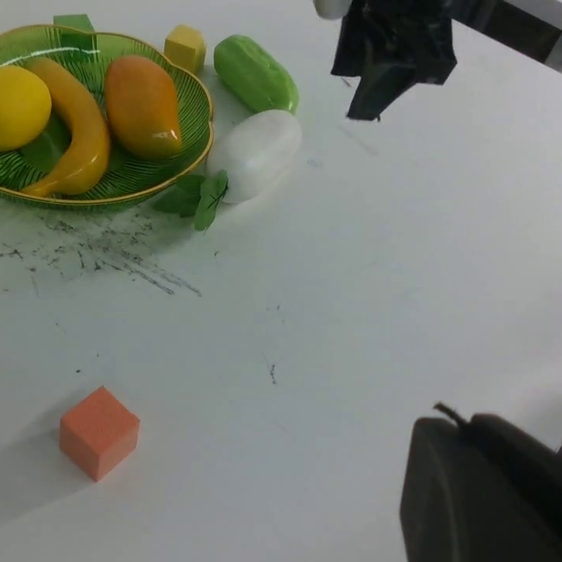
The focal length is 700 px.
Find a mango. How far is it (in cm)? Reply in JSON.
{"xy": [138, 88], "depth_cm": 58.2}
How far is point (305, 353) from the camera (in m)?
0.506
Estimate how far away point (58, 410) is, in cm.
45.4
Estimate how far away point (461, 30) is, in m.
0.848
